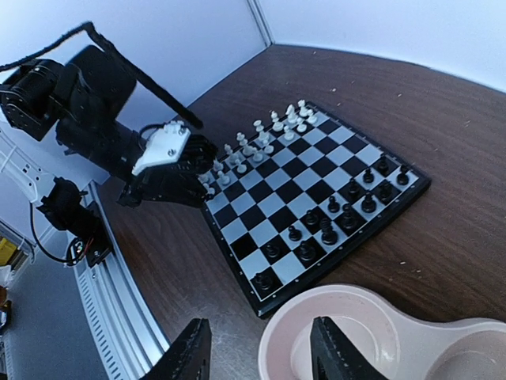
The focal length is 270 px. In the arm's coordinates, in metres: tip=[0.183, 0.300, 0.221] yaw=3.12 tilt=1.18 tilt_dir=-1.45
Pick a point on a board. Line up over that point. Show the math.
Board: pixel (250, 214)
Spot straight below the gripper: (329, 364)
Gap right in the image ≈ -0.081 m
Gap up in the image ≈ 0.208 m
Image right, in the arm's axes = (cos(yaw), sin(yaw)) = (cos(3.12), sin(3.12)) = (-1.000, 0.022)
Image up, in the arm's axes = (-sin(yaw), cos(yaw)) = (-0.022, -1.000)
Move = gap right × image right + gap up × image up = -0.081 × (-1.000, 0.022) + 0.208 × (-0.022, -1.000) = (0.076, -0.210) m
Goal = tip + move = (0.183, 0.300) + (0.076, -0.210) = (0.259, 0.090) m
Length of the move = √(0.076² + (-0.210)²) = 0.223 m
Lined up already (within 0.02 m)? 0.223 ≥ 0.02, so no
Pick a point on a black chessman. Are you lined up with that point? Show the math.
Black chessman: pixel (329, 235)
Spot straight below the gripper: (329, 364)
Gap right in the image ≈ 0.022 m
Gap up in the image ≈ 0.141 m
Image right, in the arm's axes = (cos(yaw), sin(yaw)) = (cos(3.12), sin(3.12)) = (-1.000, 0.022)
Image up, in the arm's axes = (-sin(yaw), cos(yaw)) = (-0.022, -1.000)
Move = gap right × image right + gap up × image up = 0.022 × (-1.000, 0.022) + 0.141 × (-0.022, -1.000) = (-0.025, -0.141) m
Goal = tip + move = (0.183, 0.300) + (-0.025, -0.141) = (0.158, 0.159) m
Length of the move = √((-0.025)² + (-0.141)²) = 0.143 m
Lined up (within 0.02 m)? 0.143 ≥ 0.02, so no
